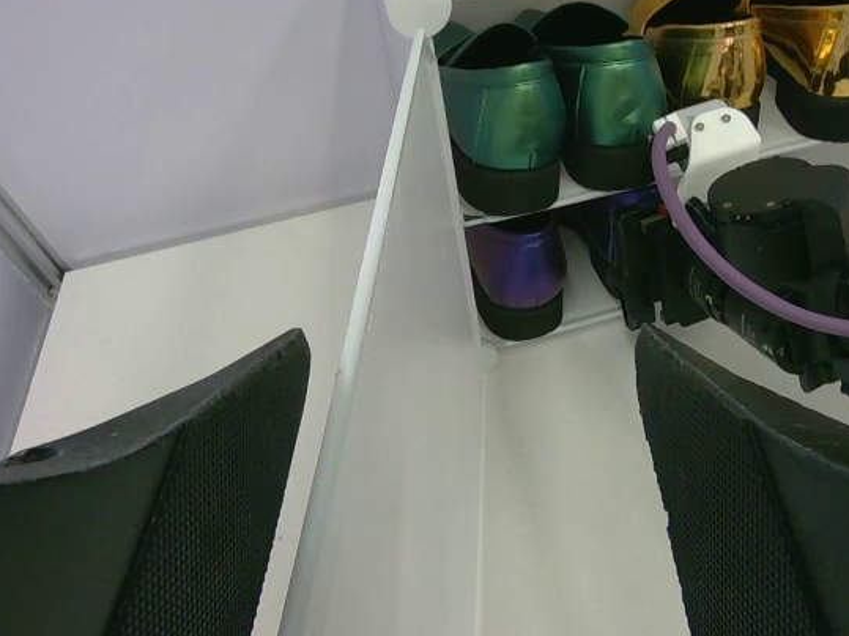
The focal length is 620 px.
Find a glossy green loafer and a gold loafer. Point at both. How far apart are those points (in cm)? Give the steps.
Glossy green loafer: at (607, 70), depth ≈ 42.1 cm
Gold loafer: at (830, 38), depth ≈ 44.7 cm
Offset in the image plane ≈ 17.3 cm
Depth offset = 44.7 - 42.1 = 2.6 cm
Total distance = sqrt(offset in the image plane^2 + depth offset^2) = sqrt(17.3^2 + 2.6^2) = 17.5 cm
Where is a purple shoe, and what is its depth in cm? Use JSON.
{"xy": [519, 258], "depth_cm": 50.0}
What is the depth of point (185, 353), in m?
0.596
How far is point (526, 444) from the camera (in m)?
0.494
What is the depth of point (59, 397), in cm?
57.6
